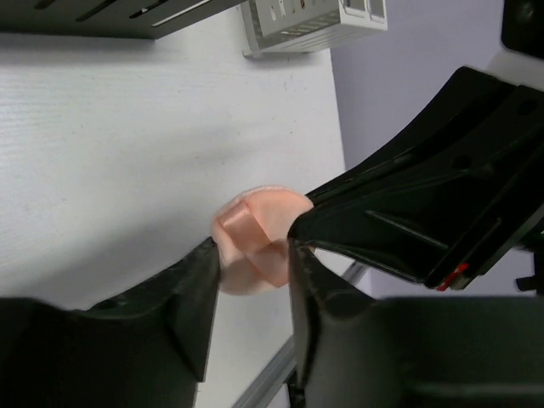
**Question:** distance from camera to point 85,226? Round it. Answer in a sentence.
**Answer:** It's about 26cm away.

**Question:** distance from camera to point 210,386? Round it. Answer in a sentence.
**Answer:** It's about 37cm away.

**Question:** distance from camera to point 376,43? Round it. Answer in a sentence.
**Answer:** It's about 64cm away.

